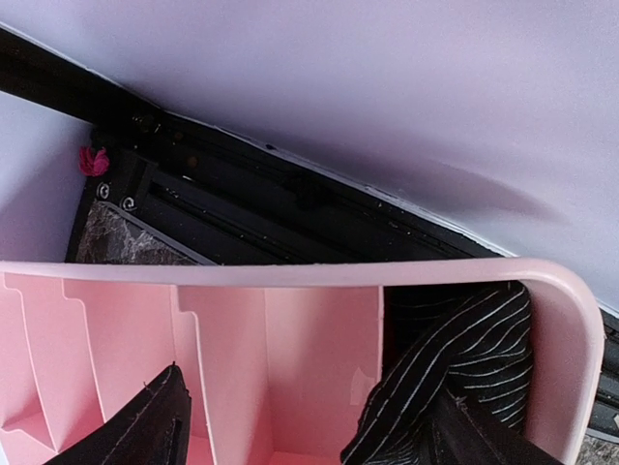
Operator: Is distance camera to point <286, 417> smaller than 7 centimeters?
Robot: no
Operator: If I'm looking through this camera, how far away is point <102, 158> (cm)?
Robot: Approximately 20.9 centimeters.
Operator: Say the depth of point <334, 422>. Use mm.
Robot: Around 164 millimeters.
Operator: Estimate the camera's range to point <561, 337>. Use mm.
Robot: Somewhere near 68 millimeters.
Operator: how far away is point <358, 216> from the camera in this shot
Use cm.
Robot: It's 20.1 centimeters away.
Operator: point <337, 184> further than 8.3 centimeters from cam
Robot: yes
